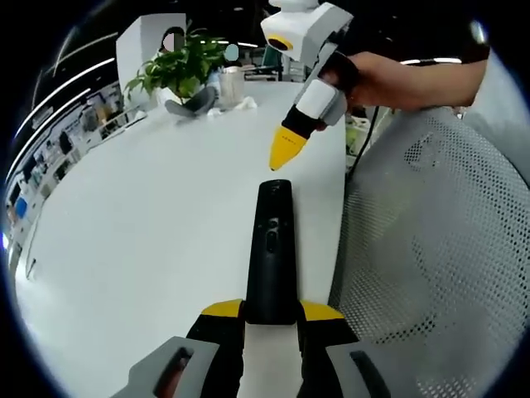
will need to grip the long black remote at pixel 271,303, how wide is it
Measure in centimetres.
3.5 centimetres
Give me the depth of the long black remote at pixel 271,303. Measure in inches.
4.1 inches
